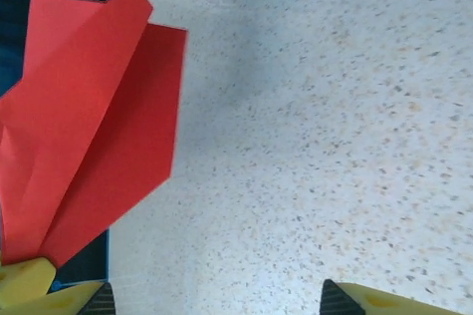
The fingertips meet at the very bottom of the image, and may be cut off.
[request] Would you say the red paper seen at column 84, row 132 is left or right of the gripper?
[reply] left
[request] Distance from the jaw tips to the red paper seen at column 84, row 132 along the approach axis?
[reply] roughly 12.9 cm
